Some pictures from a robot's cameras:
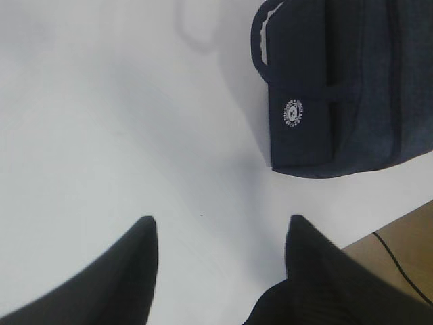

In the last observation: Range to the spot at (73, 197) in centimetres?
40.9 centimetres
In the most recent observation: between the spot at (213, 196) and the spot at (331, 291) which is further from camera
the spot at (213, 196)
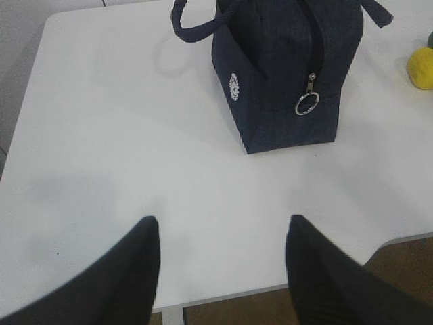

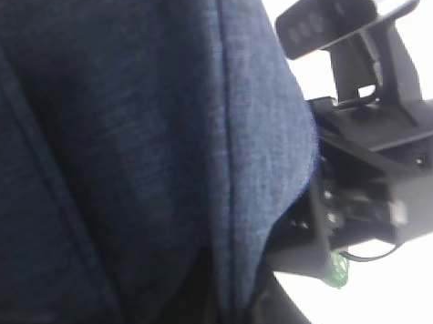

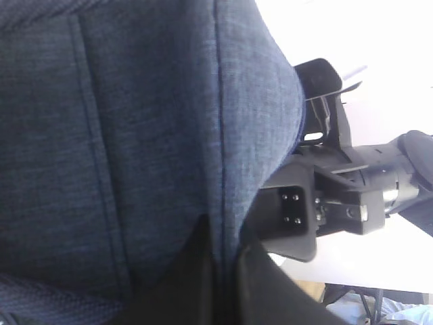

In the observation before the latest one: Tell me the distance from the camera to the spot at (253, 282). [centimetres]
9.5 centimetres
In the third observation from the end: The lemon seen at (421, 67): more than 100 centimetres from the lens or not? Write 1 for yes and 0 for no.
0
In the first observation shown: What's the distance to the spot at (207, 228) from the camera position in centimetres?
43.3 centimetres
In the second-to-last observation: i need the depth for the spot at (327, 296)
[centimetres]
40.0 centimetres
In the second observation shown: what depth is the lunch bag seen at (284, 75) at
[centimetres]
35.6 centimetres
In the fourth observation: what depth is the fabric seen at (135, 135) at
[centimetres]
11.5 centimetres
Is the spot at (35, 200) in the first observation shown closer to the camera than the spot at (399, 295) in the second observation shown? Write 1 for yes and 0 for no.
0
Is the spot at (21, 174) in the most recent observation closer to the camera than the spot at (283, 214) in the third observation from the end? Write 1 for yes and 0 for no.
1
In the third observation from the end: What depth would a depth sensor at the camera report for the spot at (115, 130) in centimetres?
49.5 centimetres
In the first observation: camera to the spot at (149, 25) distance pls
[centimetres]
45.7 centimetres
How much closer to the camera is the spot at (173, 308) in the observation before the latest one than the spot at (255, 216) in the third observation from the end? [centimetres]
32.0 centimetres
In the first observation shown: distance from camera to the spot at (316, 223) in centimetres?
46.1 centimetres
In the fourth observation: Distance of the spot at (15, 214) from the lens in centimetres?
11.4 centimetres
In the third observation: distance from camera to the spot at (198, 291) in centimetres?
9.3 centimetres
